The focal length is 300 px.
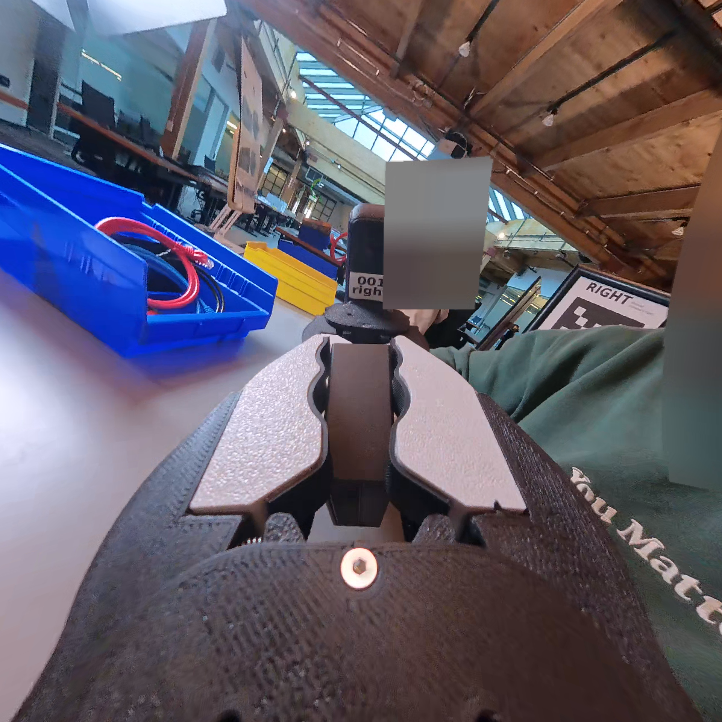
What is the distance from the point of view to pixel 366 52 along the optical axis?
3970 mm

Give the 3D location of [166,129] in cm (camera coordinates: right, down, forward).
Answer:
(-273.7, -326.1, 426.0)

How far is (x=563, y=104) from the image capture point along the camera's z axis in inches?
133.59

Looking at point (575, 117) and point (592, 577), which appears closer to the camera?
point (592, 577)

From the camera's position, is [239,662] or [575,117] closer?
[239,662]

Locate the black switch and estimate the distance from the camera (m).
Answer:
[359, 410], 0.106 m

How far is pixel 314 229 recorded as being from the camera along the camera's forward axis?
278.3 centimetres

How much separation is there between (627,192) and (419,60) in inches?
128.66

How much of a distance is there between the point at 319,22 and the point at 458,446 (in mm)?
5814

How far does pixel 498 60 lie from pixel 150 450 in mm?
4818

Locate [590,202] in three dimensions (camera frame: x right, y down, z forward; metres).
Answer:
(3.533, -2.445, 4.662)

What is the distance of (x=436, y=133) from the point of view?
14.215 feet

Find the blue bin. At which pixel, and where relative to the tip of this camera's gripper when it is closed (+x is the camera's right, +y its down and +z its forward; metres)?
(195, 336), offset (-0.183, -0.018, 0.192)

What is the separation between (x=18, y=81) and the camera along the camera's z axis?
159.54 inches

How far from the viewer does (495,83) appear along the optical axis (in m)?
3.59

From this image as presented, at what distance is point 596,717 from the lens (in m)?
0.04

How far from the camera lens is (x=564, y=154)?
12.638 feet

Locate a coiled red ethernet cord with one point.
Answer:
[187, 273]

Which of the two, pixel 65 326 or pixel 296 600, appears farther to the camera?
pixel 65 326

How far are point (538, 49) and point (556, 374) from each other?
156.96 inches
